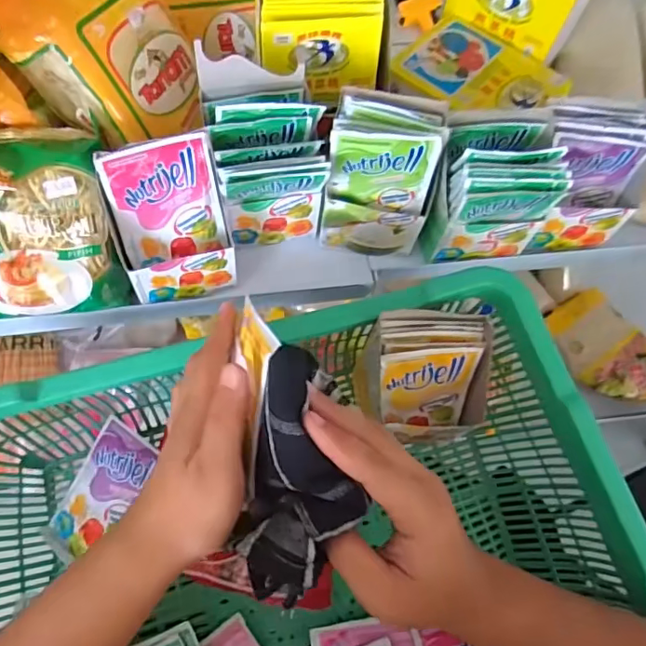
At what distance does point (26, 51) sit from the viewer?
0.354 metres

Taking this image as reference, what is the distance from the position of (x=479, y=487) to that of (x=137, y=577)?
30.8 centimetres

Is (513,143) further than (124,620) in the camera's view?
Yes

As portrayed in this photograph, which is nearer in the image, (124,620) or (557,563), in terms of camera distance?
(124,620)

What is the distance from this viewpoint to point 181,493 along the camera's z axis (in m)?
0.272

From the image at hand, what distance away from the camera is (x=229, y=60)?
0.382m

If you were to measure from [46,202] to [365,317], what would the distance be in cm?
24.7

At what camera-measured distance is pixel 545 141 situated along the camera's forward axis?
0.424 metres

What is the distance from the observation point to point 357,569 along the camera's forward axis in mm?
272

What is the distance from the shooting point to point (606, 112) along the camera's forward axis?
0.432 m

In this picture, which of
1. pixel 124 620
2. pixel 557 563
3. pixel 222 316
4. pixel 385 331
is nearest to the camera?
pixel 124 620

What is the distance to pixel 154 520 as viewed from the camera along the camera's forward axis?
0.271 meters

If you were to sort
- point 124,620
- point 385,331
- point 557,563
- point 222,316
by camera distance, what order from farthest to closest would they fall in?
point 557,563 → point 385,331 → point 222,316 → point 124,620

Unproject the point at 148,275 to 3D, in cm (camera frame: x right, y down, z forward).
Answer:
(-13.1, -3.6, 38.6)

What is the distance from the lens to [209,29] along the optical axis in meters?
0.463

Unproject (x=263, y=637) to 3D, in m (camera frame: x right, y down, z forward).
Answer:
(-0.044, 0.230, 0.389)

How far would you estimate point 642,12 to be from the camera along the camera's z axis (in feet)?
1.910

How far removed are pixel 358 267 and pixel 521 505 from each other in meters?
0.245

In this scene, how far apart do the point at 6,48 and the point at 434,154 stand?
1.018 feet

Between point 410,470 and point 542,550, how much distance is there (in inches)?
9.32

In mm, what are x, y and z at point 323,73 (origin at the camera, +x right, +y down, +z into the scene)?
(0, -218, 451)

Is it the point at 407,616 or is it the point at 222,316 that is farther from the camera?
the point at 222,316

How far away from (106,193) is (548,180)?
0.318 meters
